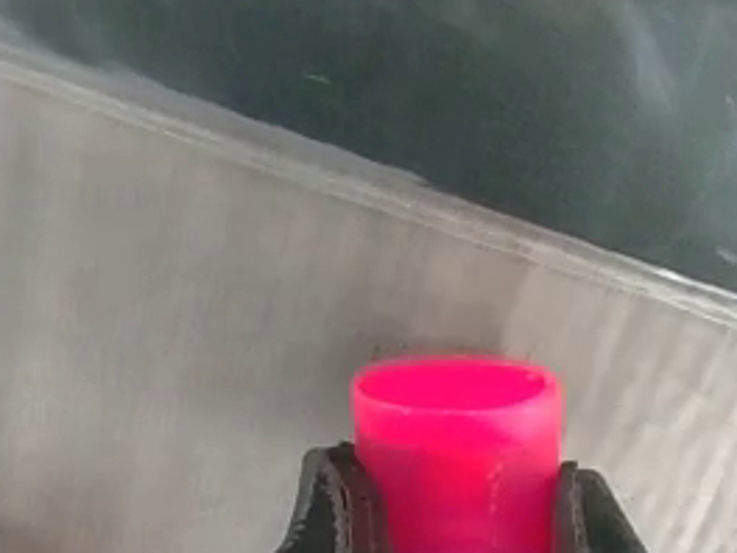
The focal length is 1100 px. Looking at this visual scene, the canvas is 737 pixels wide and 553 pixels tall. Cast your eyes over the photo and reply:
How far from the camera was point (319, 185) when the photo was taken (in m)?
0.15

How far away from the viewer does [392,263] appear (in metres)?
0.15

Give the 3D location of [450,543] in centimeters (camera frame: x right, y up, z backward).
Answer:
(1.0, -3.1, -12.5)

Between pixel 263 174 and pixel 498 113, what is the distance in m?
0.03

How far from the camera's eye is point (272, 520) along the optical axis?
16.9 centimetres

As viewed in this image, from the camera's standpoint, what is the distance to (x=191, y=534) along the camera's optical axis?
0.17m

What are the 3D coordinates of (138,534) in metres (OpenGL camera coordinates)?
(-0.035, -0.040, -0.172)

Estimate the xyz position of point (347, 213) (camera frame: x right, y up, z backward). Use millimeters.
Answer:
(-2, 8, -147)

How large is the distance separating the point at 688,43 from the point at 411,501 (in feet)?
0.21

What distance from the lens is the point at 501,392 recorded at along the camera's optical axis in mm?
130

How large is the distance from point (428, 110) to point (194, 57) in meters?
0.03

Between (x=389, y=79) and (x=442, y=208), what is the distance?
19mm

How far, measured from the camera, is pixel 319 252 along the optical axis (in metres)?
0.15

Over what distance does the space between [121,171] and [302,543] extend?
0.202 feet

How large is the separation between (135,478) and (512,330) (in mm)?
62

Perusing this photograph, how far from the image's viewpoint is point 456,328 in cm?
15.2

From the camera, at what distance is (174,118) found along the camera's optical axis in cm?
14.3

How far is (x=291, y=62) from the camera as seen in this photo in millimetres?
137
